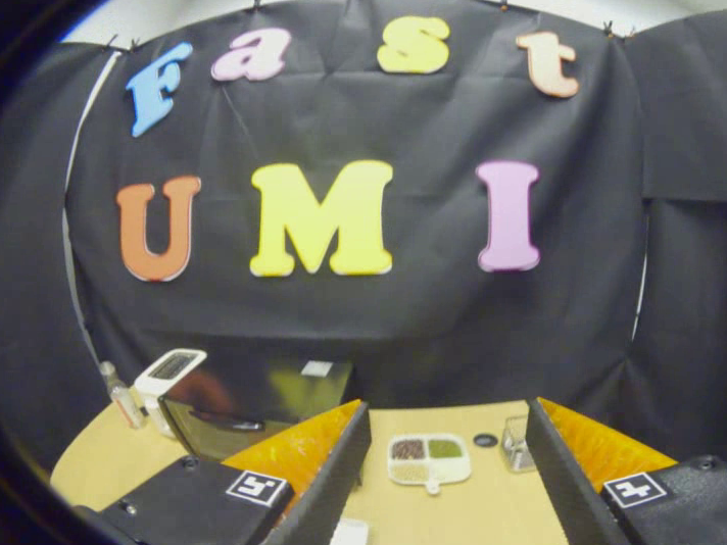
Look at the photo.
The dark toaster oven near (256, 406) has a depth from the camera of 47.6 centimeters.
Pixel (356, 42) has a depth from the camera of 70.0 centimeters.
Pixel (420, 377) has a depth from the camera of 80.5 centimeters.
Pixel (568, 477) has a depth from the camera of 6.9 centimeters.
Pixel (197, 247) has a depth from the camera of 81.2 centimeters.
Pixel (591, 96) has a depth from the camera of 61.7 centimeters.
